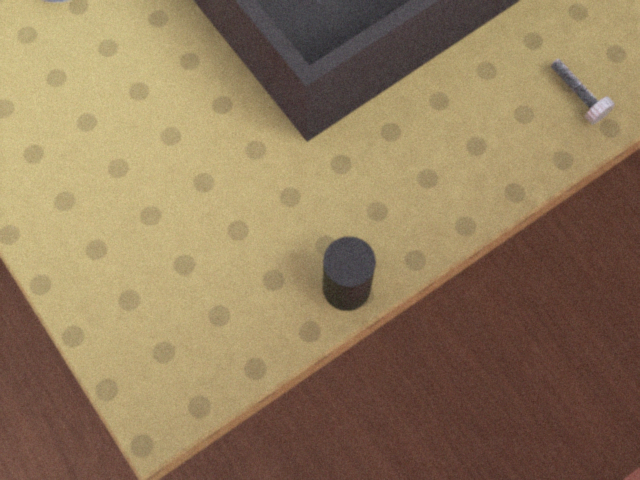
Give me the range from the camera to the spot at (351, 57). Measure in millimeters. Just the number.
558

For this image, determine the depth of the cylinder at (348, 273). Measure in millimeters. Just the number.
537

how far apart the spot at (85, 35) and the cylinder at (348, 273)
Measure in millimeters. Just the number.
257

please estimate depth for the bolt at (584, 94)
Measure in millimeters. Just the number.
620

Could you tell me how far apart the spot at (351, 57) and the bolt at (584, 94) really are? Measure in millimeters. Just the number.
164

